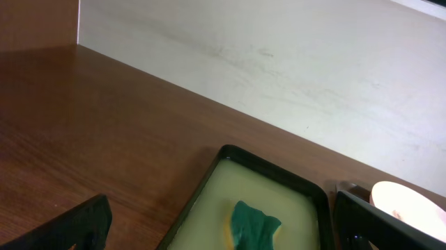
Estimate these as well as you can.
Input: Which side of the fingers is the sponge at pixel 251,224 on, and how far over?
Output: Roughly 37 mm to the right for the sponge at pixel 251,224.
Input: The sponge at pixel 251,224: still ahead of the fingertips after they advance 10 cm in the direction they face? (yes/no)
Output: Yes.
